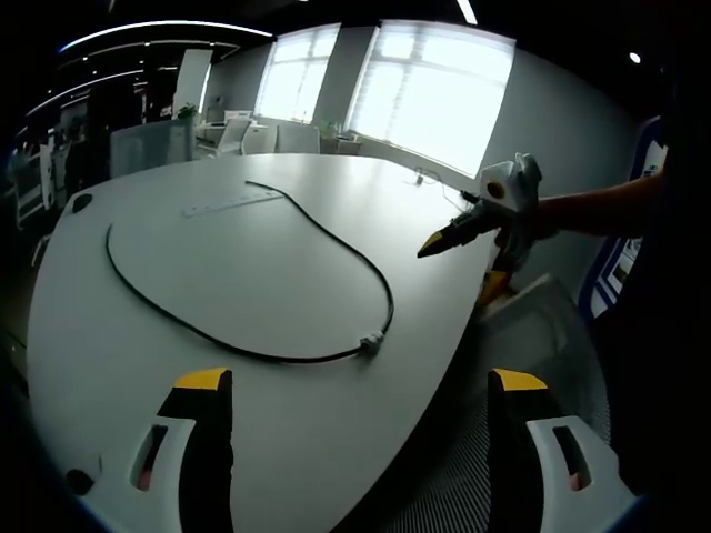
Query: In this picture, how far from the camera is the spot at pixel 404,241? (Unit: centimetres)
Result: roughly 60.0 centimetres
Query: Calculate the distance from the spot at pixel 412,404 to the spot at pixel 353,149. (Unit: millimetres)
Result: roughly 2992 millimetres
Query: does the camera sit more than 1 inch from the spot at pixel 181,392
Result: yes
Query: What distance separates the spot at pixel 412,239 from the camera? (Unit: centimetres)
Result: roughly 63.0 centimetres
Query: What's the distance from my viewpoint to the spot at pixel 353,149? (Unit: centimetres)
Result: roughly 271.4 centimetres
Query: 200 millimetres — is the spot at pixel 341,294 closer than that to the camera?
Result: no
